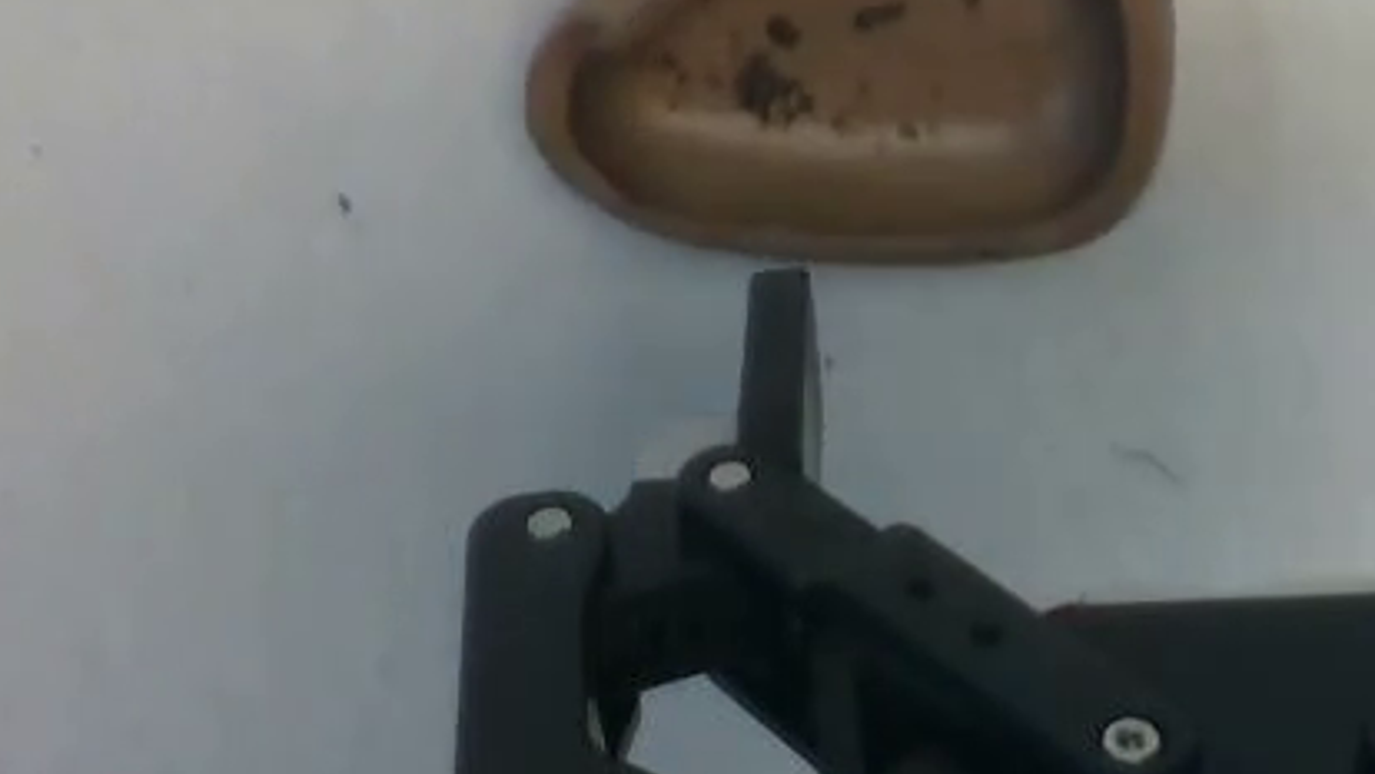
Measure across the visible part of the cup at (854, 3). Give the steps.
True size ≈ 8.9 cm
Endpoints: (569, 3), (1170, 3)
Size in the image = 1170 - 569 = 601 px
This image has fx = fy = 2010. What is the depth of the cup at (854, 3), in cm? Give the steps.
Depth = focal length · true size / size in the image = 2010 · 8.9 / 601 = 29.8 cm
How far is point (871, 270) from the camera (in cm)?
33.9
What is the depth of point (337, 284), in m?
0.333
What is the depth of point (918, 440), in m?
0.362
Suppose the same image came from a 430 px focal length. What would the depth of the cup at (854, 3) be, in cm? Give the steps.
Depth = focal length · true size / size in the image = 430 · 8.9 / 601 = 6.4 cm
